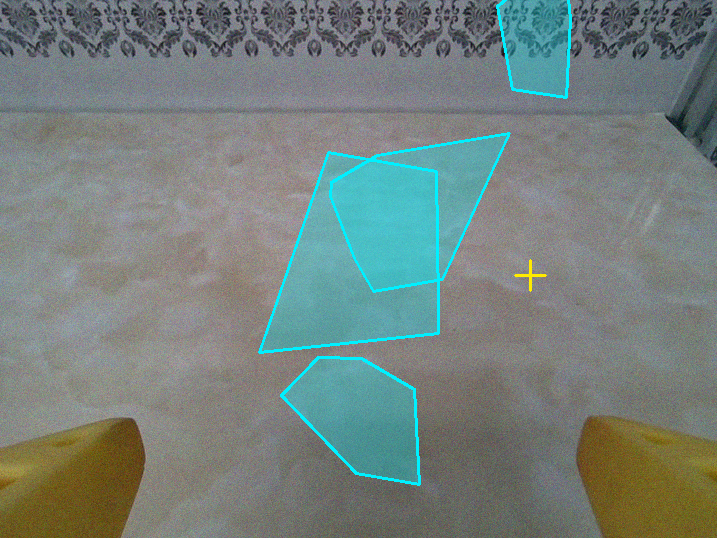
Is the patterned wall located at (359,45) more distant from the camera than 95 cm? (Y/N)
N
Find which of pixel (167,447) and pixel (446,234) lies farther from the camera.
pixel (446,234)
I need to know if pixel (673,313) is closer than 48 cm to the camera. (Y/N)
Y
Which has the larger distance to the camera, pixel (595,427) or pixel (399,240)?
pixel (399,240)
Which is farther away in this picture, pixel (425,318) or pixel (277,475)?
pixel (425,318)
